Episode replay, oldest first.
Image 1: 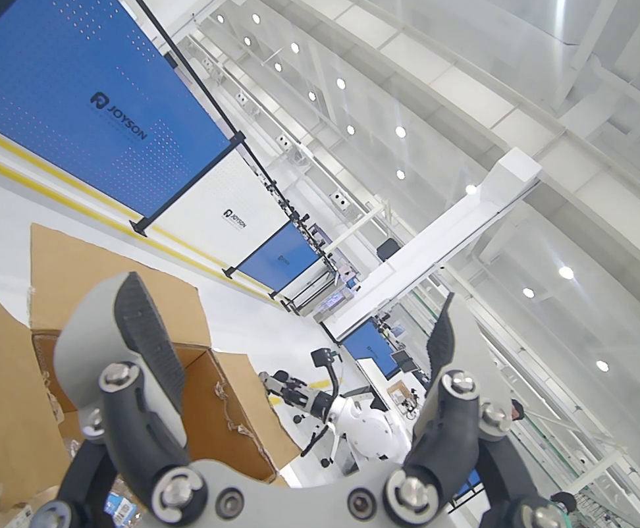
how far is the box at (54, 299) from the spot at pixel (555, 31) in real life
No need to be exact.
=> ~8.6 m
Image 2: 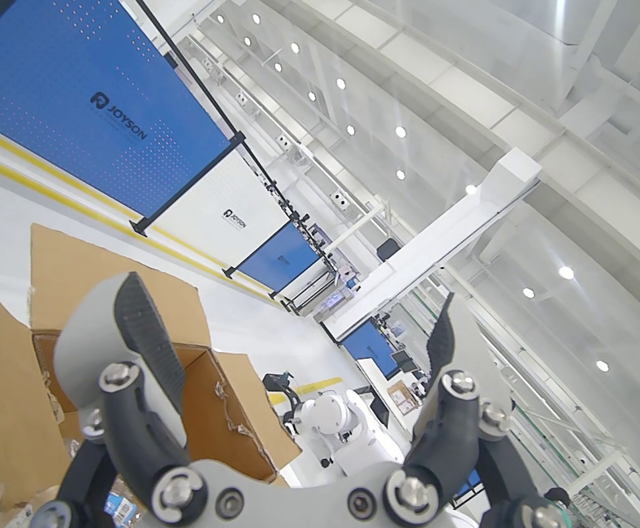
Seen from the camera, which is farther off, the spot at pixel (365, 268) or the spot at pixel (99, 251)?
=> The spot at pixel (365, 268)
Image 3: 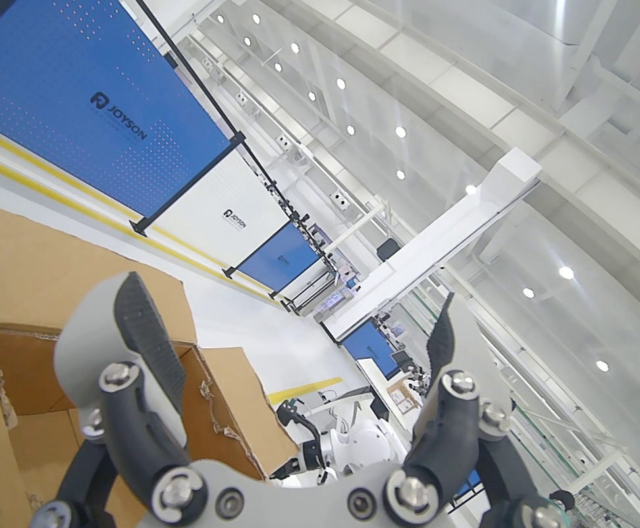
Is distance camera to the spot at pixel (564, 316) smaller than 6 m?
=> No
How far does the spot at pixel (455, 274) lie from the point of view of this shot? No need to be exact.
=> ~9.8 m
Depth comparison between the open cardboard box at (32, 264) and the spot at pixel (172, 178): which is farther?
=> The spot at pixel (172, 178)
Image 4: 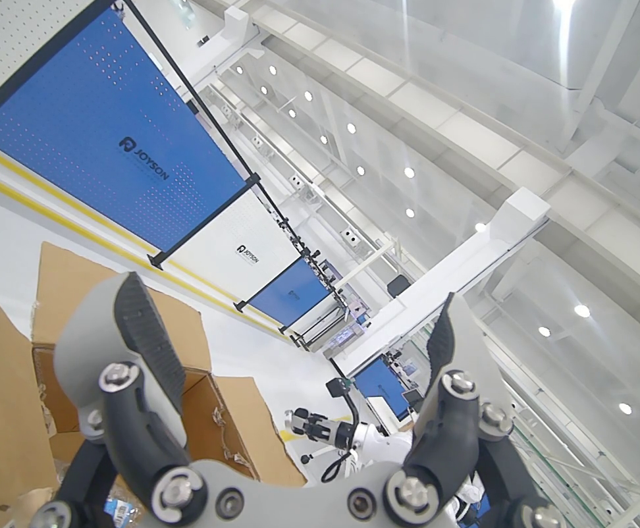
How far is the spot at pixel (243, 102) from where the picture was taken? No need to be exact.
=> ~11.9 m
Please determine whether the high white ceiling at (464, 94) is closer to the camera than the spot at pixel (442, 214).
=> Yes
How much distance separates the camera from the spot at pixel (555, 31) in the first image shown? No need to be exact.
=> ~6.0 m
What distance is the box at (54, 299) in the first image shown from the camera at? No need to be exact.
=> ~0.3 m
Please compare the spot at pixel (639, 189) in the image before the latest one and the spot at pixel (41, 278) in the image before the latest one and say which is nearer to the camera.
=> The spot at pixel (41, 278) in the image before the latest one
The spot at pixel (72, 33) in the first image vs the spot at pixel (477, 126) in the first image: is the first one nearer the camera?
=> Yes
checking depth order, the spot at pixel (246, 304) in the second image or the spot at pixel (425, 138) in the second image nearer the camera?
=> The spot at pixel (246, 304) in the second image
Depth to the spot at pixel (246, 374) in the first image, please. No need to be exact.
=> ~0.6 m
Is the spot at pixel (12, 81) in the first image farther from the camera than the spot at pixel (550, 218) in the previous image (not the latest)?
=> No
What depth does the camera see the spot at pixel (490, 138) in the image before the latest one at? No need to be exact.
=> ~7.3 m
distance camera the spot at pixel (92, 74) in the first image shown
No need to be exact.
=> ~1.6 m
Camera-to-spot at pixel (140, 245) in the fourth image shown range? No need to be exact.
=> ~2.6 m
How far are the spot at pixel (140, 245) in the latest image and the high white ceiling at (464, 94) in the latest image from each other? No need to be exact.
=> ~8.5 m
